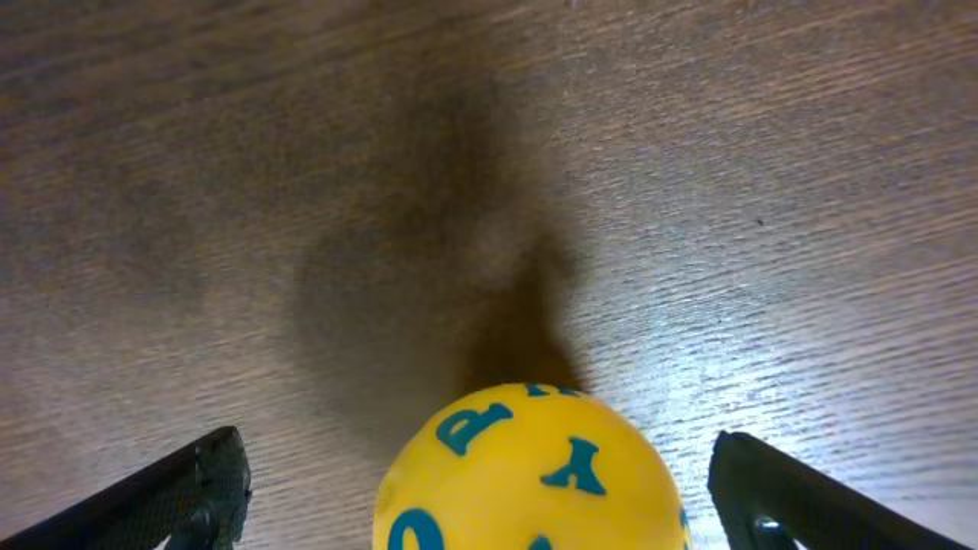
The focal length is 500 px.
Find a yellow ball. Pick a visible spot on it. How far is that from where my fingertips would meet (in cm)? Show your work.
Where the fingertips would meet: at (483, 455), depth ~ 9.5 cm
Yellow ball: at (527, 472), depth ~ 8.4 cm
Forward = object depth - fingertip depth = 8.4 - 9.5 = -1.1 cm
Right of the fingertips ~ 0.8 cm
Down from the fingertips ~ -0.1 cm
Total distance = sqrt(forward**2 + right**2 + down**2) = sqrt((-1.1)**2 + 0.8**2 + (-0.1)**2) = 1.4 cm
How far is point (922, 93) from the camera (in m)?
0.114
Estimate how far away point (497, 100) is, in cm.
11.2
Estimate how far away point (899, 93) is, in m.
0.114
